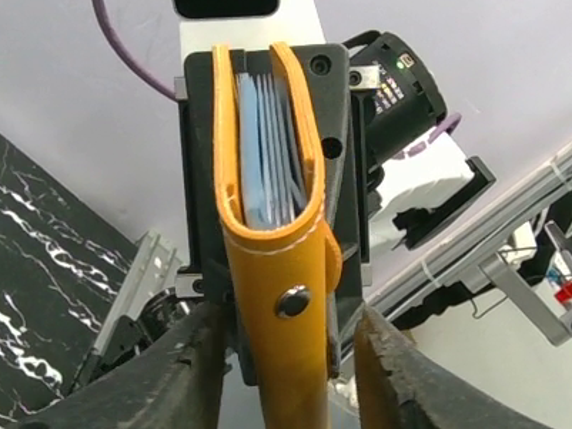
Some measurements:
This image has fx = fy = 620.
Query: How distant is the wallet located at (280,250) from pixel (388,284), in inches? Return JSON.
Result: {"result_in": 29.4}
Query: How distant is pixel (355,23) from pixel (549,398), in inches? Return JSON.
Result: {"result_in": 99.8}
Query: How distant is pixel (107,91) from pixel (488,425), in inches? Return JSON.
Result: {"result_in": 28.9}
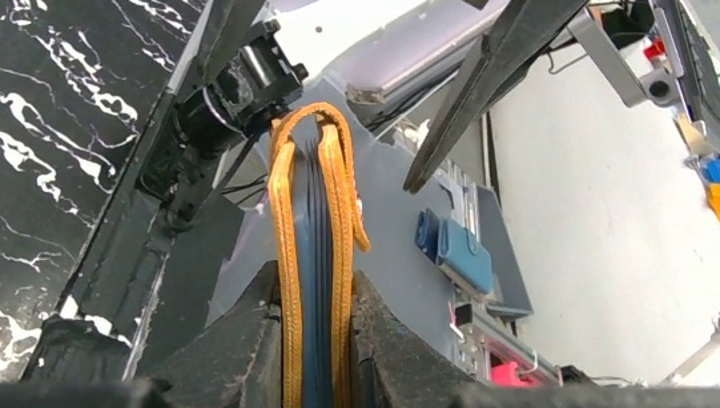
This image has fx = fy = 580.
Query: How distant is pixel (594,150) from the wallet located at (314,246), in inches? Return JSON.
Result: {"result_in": 118.5}
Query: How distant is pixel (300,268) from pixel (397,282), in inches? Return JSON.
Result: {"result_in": 25.8}
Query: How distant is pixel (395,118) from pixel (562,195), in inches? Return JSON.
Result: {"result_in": 86.2}
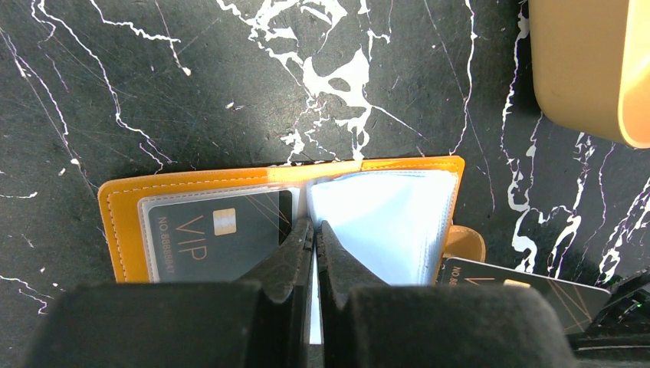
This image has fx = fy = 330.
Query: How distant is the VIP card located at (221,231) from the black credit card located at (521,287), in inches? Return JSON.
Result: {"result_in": 4.4}
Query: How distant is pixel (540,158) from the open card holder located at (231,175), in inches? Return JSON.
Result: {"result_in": 6.9}
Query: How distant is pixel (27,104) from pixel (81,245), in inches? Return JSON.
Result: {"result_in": 2.0}
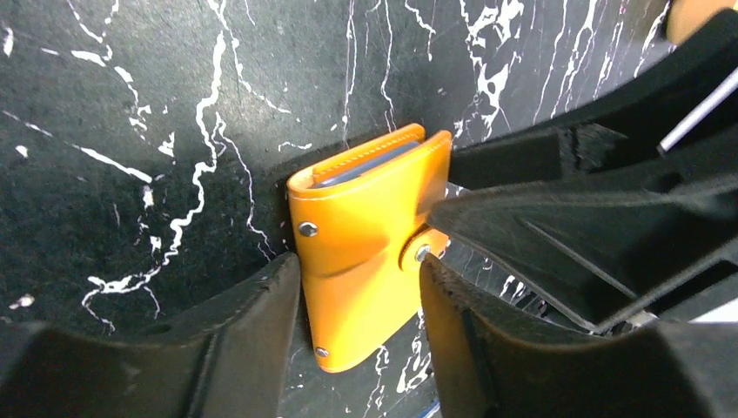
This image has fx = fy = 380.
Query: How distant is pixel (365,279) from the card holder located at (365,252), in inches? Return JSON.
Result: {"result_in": 0.6}
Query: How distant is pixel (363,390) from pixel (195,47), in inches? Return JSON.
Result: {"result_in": 8.8}
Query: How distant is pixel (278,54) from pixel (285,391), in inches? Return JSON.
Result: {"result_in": 6.1}
